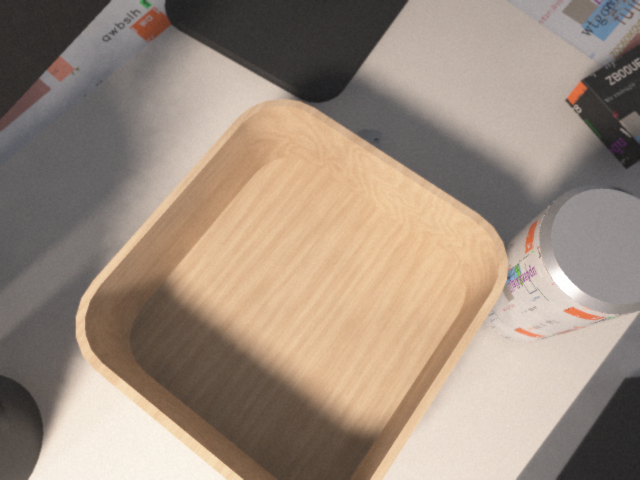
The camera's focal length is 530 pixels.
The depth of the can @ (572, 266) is 25.0 cm.
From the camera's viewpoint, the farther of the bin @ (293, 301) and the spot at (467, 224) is the bin @ (293, 301).
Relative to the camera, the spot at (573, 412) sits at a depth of 105.6 cm.
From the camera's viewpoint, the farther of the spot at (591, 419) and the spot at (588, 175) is the spot at (591, 419).
